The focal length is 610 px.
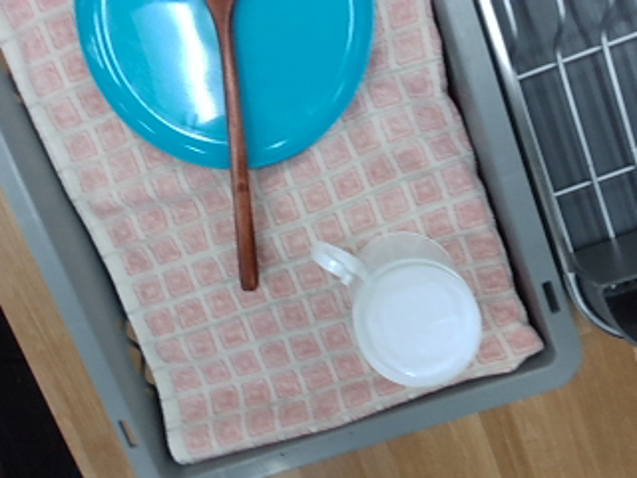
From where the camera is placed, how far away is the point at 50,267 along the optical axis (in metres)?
0.386

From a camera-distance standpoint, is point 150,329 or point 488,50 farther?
point 150,329

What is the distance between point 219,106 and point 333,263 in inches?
4.72

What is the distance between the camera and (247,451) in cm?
40.6

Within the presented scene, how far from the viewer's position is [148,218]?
404mm

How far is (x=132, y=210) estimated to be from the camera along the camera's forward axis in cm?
40.3

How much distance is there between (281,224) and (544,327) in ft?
0.573

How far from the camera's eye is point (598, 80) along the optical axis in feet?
1.387

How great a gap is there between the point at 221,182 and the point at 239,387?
0.462 feet

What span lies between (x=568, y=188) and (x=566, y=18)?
115 mm

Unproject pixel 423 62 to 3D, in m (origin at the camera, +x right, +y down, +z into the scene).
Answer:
(0.055, -0.102, 0.357)

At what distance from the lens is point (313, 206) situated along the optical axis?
0.384 meters

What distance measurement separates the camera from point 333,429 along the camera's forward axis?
395 millimetres

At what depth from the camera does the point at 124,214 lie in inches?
15.93

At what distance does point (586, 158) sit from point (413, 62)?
0.155m

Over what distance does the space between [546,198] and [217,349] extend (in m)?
0.230

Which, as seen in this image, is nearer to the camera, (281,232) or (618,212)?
(281,232)

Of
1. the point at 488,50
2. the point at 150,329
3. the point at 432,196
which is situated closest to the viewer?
the point at 488,50

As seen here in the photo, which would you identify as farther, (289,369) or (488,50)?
(289,369)

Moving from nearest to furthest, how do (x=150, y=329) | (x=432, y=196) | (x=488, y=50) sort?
1. (x=488, y=50)
2. (x=432, y=196)
3. (x=150, y=329)

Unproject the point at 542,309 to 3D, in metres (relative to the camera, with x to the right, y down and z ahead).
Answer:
(0.128, 0.043, 0.368)

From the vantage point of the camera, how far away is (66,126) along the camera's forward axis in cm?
39.0

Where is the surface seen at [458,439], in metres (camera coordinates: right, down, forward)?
(0.110, 0.170, 0.517)
